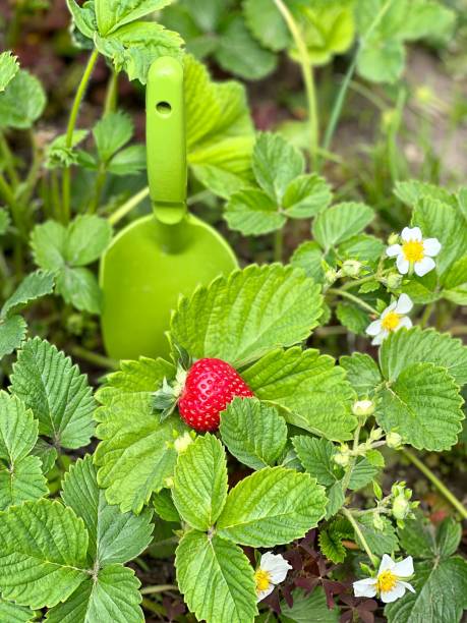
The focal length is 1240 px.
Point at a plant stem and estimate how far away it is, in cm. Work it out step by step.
Location: (70, 130)
Edges: (64, 222), (95, 49)
Size in pixels = √((95 - 64)² + (222 - 49)²) = 176 px
True size ≈ 8.8 cm
Distance = focal length · true size / size in pixels = 1240 · 8.8 / 176 = 62.0 cm
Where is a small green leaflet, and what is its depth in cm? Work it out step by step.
Location: (247, 314)
Edges: (171, 334), (320, 295)
Size in pixels = √((320 - 171)² + (334 - 295)²) = 154 px
True size ≈ 7.9 cm
Distance = focal length · true size / size in pixels = 1240 · 7.9 / 154 = 63.6 cm
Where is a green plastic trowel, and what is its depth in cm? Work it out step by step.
Location: (159, 234)
Edges: (142, 354), (179, 63)
Size in pixels = √((179 - 142)² + (354 - 63)²) = 293 px
True size ≈ 16.5 cm
Distance = focal length · true size / size in pixels = 1240 · 16.5 / 293 = 69.8 cm
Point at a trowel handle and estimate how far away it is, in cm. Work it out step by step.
Location: (166, 139)
Edges: (164, 56), (168, 223)
Size in pixels = √((168 - 164)² + (223 - 56)²) = 167 px
True size ≈ 8.2 cm
Distance = focal length · true size / size in pixels = 1240 · 8.2 / 167 = 60.9 cm
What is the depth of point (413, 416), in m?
0.60
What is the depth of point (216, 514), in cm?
56.4
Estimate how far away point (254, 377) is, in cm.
62.0
